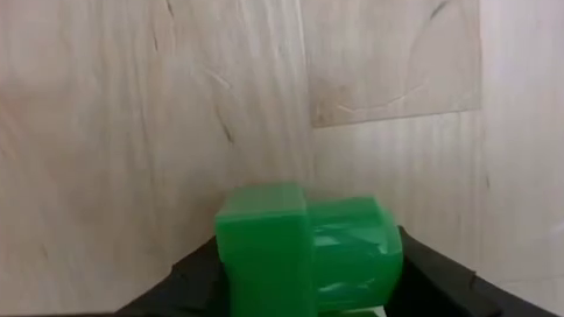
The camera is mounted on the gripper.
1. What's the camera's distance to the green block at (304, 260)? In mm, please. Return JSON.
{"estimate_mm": 74}
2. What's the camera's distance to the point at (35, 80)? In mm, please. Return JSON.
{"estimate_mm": 98}
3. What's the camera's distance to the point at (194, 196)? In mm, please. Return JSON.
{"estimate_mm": 103}
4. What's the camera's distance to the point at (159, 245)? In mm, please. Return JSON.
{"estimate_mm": 105}
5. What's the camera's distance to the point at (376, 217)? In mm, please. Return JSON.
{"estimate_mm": 79}
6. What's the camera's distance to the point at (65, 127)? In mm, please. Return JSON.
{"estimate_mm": 100}
